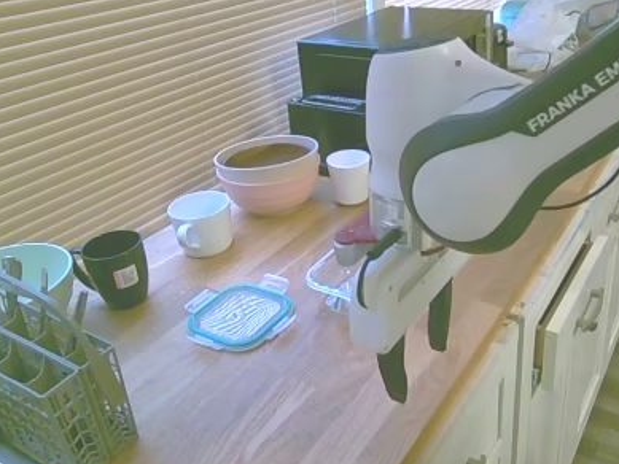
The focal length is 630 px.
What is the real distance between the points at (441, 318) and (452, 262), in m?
0.071
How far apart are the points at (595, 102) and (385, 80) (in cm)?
18.9
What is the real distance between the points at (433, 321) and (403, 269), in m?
0.161
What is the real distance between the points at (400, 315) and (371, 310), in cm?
3.9
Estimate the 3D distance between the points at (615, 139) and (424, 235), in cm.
21.7
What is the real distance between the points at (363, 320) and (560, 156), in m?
0.237
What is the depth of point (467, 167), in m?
0.408
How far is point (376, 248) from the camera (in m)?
0.537
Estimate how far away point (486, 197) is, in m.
0.409
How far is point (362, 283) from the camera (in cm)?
52.3
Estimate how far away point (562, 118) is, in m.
0.380
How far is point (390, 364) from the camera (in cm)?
61.0
